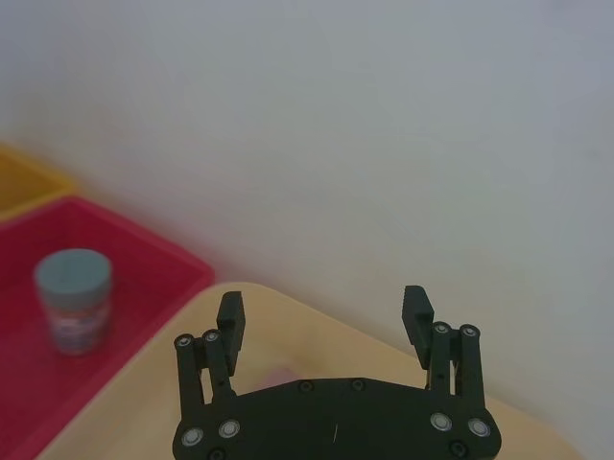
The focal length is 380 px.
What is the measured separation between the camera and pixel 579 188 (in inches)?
9.49

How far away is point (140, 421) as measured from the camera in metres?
0.277

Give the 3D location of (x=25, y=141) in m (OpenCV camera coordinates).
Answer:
(-0.327, -0.103, 0.431)

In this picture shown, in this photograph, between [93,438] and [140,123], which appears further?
[140,123]

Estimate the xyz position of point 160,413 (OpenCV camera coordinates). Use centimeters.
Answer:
(-11.6, 14.4, 29.2)

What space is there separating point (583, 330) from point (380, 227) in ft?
0.556

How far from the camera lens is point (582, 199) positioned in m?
0.243

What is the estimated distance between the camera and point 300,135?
0.305 meters

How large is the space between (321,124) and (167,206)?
0.649ft

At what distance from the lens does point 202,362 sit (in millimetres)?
144

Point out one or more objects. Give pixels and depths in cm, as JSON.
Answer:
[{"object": "blue-lidded jar", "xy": [73, 300], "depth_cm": 27.6}]

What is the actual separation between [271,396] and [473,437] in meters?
0.055

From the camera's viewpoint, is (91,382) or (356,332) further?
(356,332)

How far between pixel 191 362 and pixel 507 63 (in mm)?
239

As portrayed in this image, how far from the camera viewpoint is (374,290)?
0.339m

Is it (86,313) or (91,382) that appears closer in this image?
(91,382)

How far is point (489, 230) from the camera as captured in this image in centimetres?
27.6

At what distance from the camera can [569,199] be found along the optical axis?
0.809 feet
